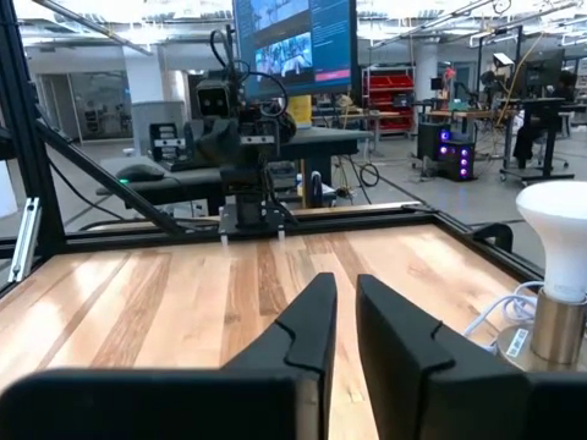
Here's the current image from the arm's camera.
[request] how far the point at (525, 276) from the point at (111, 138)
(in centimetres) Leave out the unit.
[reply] 562
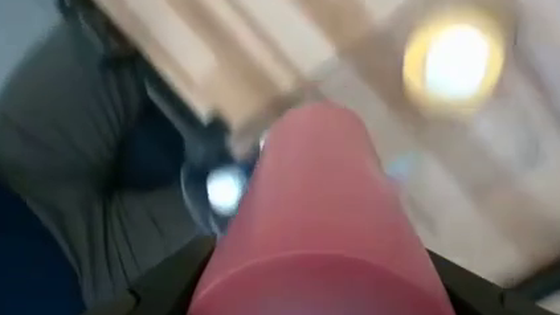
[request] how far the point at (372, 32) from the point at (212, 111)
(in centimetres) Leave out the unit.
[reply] 17
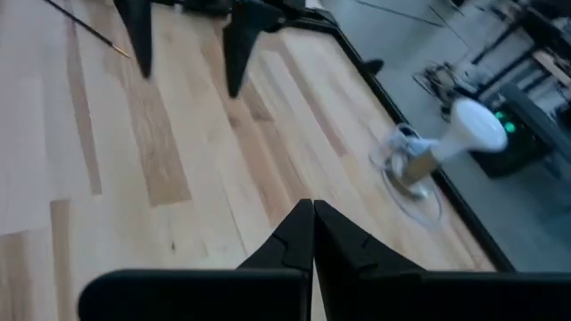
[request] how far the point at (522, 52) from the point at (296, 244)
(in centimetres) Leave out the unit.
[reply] 388
